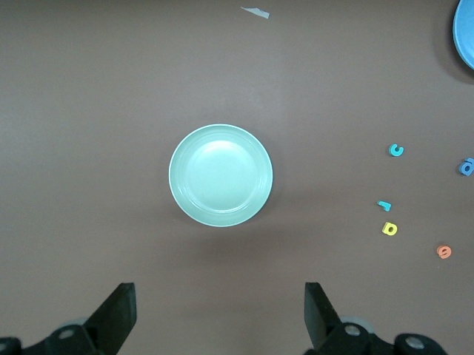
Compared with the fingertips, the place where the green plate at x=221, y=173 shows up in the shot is higher.
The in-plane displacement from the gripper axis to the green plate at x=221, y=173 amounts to 2.6 centimeters left and 4.1 centimeters up.
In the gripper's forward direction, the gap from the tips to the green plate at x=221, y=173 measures 40.6 centimeters.
